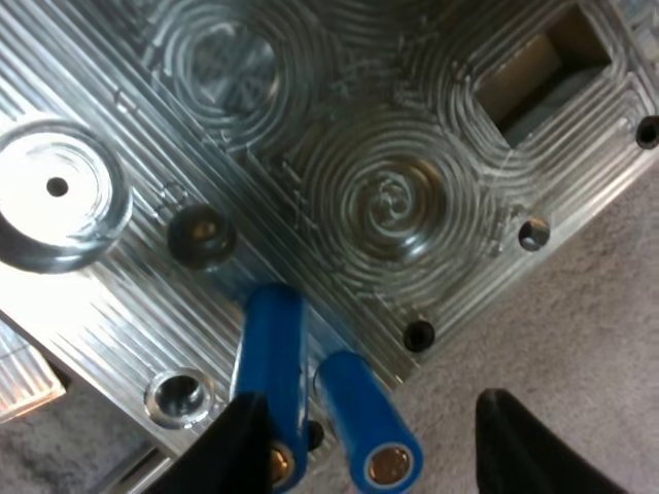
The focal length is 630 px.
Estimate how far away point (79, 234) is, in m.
0.164
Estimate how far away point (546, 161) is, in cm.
18.7
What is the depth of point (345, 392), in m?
0.169
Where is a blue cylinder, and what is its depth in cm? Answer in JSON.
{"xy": [383, 452], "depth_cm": 14.7}
